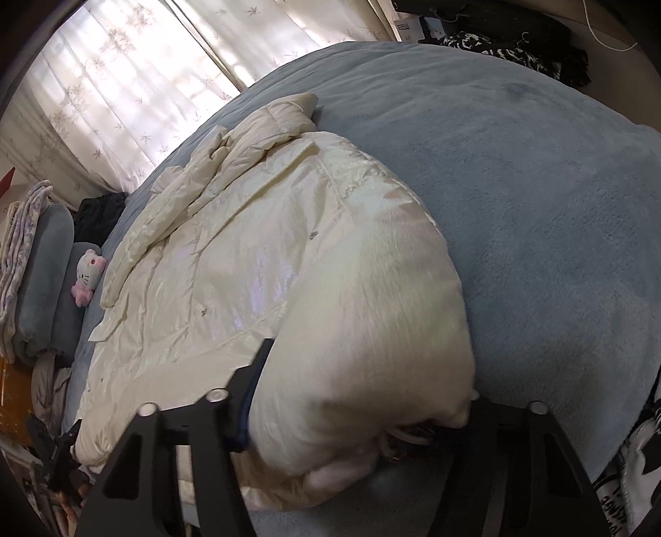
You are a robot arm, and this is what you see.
How far away from the viewer does the jacket at pixel (288, 256) sit in cm? Tell me briefly. The jacket at pixel (288, 256) appears at a camera distance of 22.0 cm.
I'd like to know the distance between point (426, 474) and point (238, 301). (Unit: cm) Tell me briefly. In the real scene, point (426, 474) and point (238, 301) are separated by 20.5 cm, point to point.
